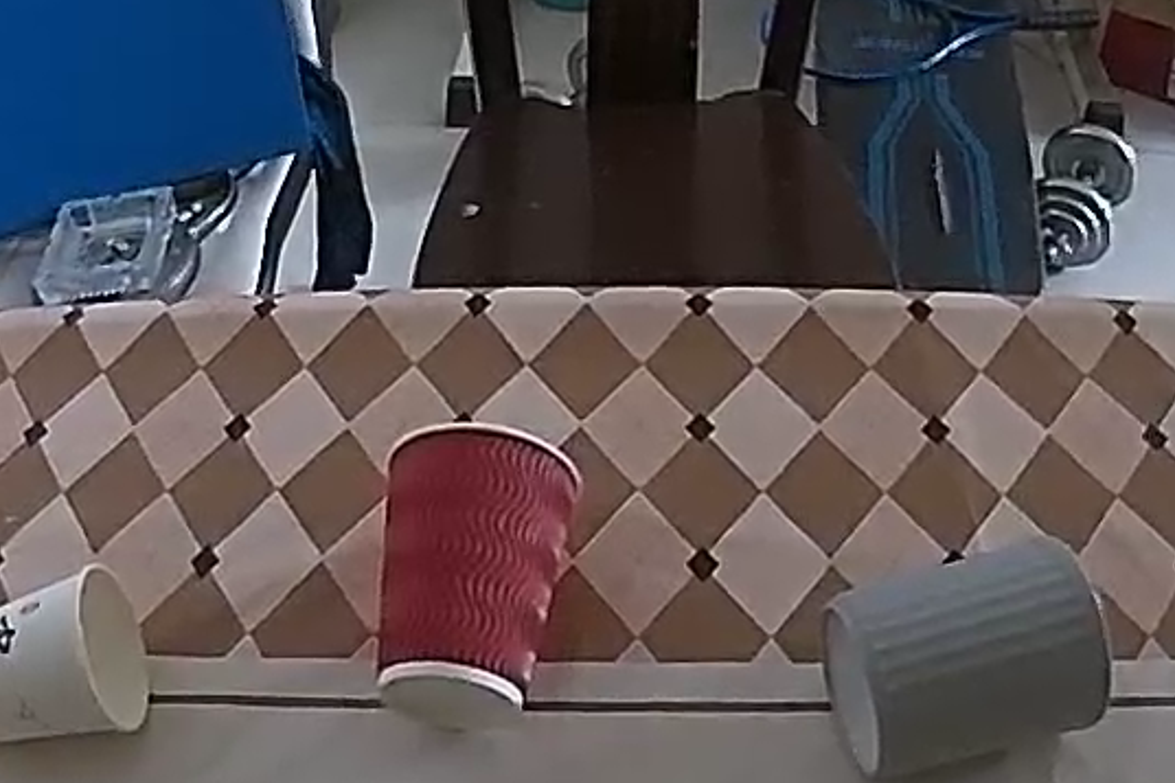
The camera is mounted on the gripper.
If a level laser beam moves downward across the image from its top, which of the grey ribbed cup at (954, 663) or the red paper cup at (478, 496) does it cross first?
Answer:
the red paper cup
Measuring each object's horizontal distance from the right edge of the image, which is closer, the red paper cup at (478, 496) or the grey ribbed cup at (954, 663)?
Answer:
the grey ribbed cup
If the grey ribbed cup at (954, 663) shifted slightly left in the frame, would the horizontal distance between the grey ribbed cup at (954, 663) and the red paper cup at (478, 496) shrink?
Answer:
yes
